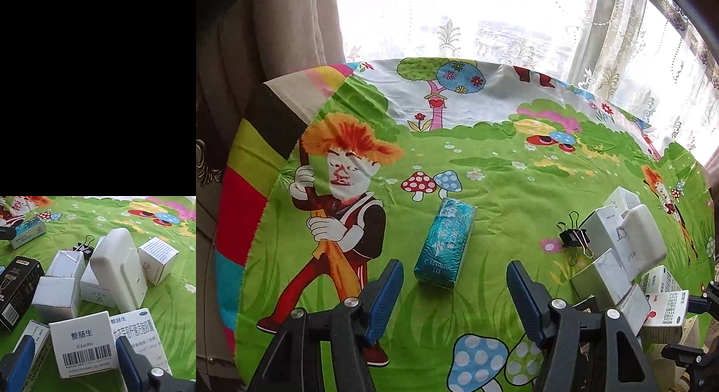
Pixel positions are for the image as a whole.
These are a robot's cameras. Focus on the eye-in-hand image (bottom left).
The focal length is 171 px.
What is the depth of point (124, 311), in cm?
17.9
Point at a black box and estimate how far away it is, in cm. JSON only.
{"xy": [14, 290], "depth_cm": 17.5}
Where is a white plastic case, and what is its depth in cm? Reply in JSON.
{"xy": [119, 265], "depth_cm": 15.1}
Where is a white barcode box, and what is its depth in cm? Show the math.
Pixel: (82, 343)
Edges: (54, 352), (115, 338)
Size in pixels = sqrt((115 - 54)^2 + (352 - 338)^2) = 63 px
Physical size ≈ 3.9 cm
Depth = focal length * physical size / size in pixels = 171 * 3.9 / 63 = 10.6 cm
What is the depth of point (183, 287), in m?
0.197
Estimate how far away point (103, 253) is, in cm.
14.5
